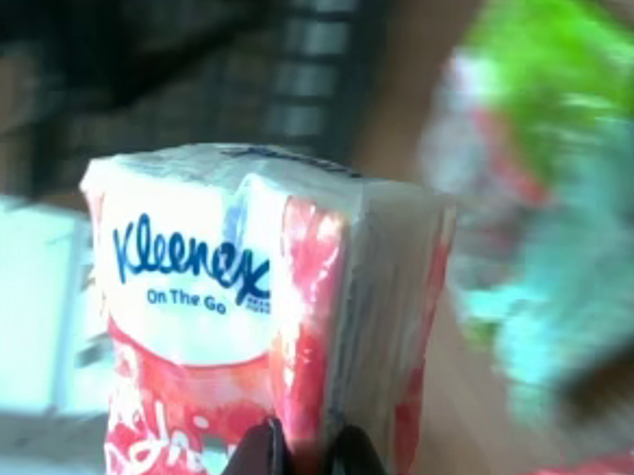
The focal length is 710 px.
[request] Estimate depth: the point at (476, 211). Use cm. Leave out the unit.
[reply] 35.1
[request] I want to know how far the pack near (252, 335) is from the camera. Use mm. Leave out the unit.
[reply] 99
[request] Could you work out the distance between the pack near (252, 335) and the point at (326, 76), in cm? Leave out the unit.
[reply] 51.3
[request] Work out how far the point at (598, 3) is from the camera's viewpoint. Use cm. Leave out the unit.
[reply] 32.9
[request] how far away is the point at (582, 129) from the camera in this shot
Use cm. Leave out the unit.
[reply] 28.7
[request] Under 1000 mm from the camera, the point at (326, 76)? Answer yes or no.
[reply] yes
